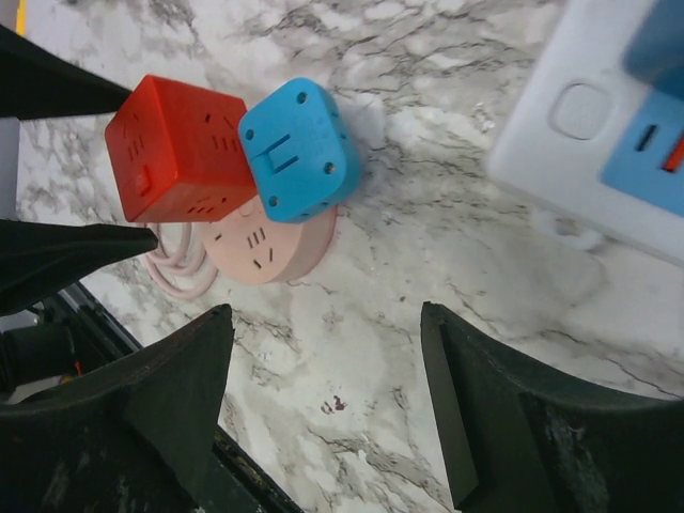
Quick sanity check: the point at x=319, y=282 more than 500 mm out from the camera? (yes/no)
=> no
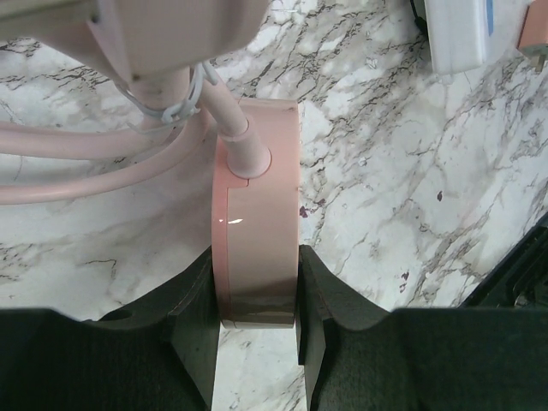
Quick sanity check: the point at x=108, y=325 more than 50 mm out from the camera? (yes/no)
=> yes
